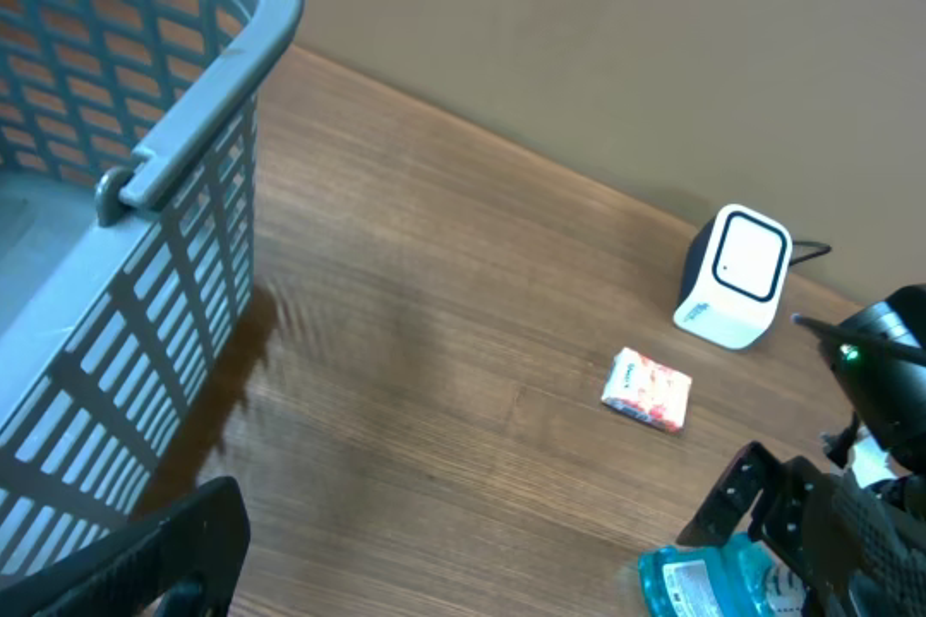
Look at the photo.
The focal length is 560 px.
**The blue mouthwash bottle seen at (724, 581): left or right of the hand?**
right

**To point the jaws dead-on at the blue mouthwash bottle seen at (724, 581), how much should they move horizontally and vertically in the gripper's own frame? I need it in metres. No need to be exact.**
right 0.12, down 0.24

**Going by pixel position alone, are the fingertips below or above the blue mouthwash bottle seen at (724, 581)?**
above

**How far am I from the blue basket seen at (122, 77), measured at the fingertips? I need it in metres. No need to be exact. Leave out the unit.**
0.41

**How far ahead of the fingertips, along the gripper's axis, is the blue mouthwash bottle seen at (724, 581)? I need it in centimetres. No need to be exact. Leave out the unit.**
17

